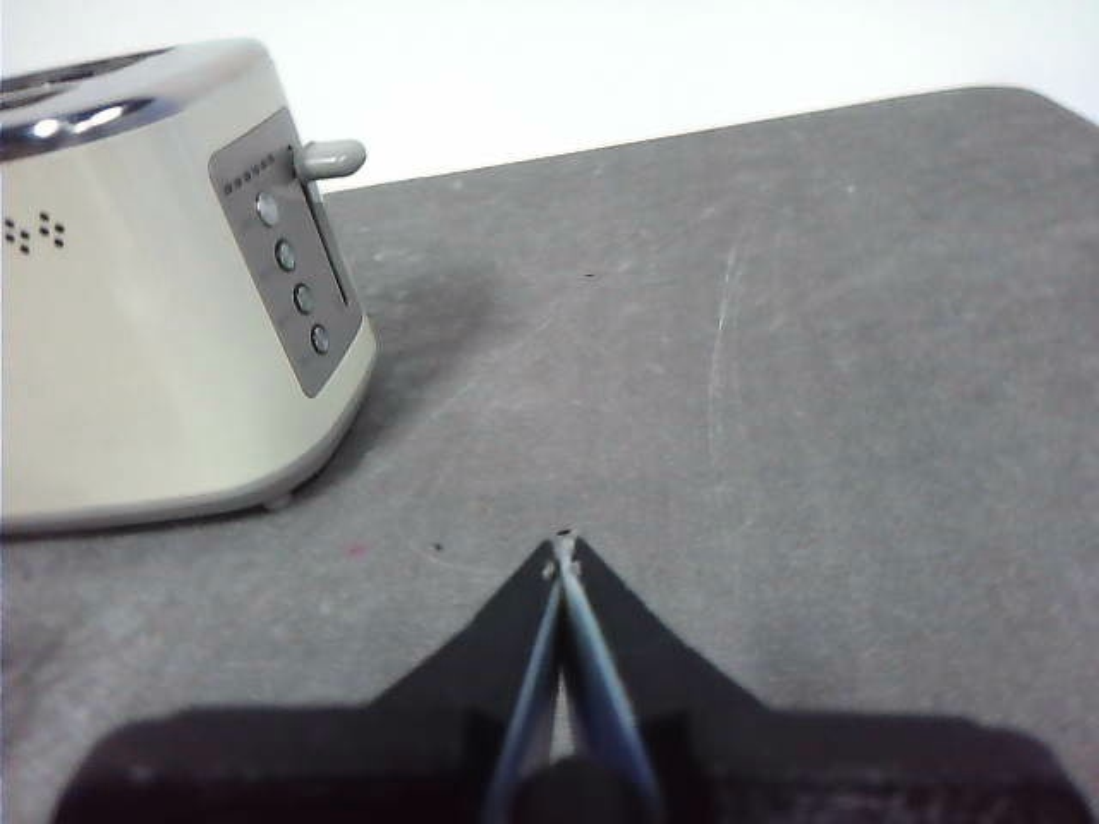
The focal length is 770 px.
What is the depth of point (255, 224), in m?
0.32
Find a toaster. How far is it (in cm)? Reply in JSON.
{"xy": [162, 294], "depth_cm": 28.9}
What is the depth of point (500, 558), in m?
0.31
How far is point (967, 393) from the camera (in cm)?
33.7
